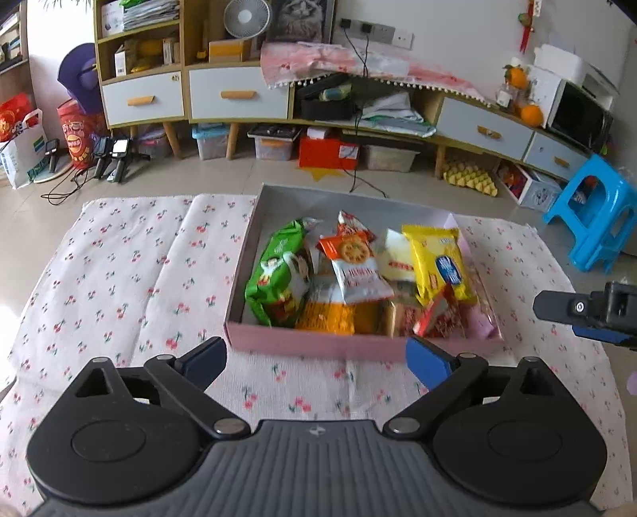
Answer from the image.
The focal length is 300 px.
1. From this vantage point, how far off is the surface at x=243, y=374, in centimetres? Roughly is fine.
Around 23 cm
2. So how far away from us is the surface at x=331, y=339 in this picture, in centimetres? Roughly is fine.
Around 22 cm
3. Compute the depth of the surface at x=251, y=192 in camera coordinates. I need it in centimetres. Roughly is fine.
Around 96 cm
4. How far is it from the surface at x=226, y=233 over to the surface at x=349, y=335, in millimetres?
Around 205 mm
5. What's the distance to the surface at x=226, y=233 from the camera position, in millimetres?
Around 345 mm
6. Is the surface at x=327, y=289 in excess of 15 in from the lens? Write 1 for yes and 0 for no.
0
